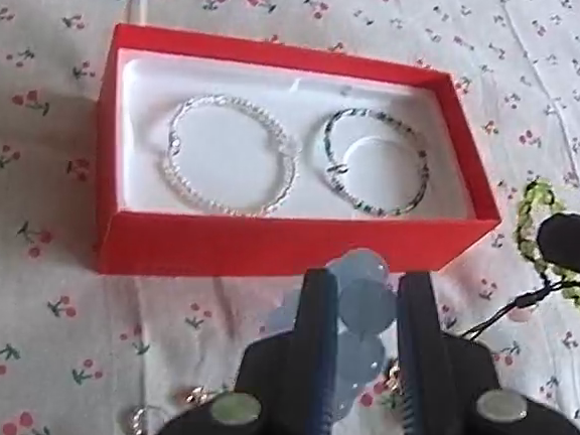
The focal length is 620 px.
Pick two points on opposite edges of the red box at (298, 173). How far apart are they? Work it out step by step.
Actual span ≈ 10.5 cm
Edges: (297, 273), (301, 48)
Apparent span = √((301 - 297)² + (273 - 48)²) = 225 px
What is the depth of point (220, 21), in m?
0.34
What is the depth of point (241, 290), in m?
0.27
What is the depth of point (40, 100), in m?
0.26
